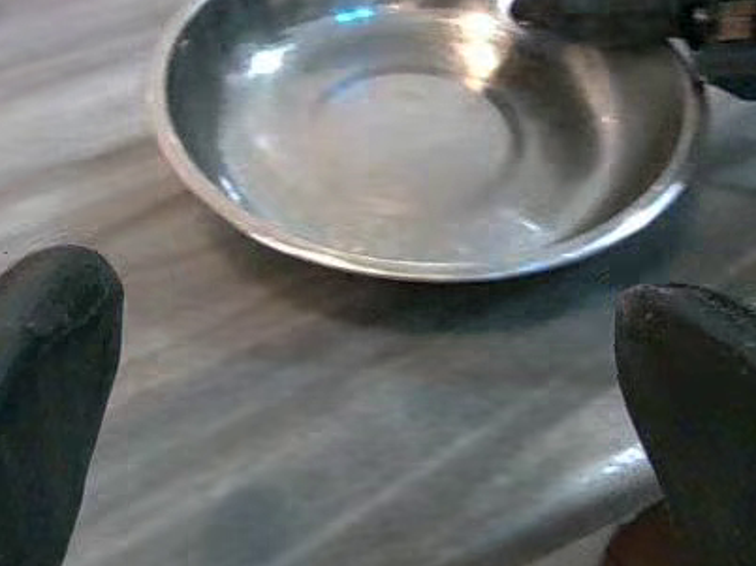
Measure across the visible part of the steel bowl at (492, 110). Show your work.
True size ≈ 15.0 cm
Edges: (157, 66), (696, 138)
Size in the image = sqrt((696 - 157)^2 + (138 - 66)^2) = 544 px
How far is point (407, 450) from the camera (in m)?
0.15
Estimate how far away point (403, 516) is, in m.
0.14
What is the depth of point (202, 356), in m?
0.18
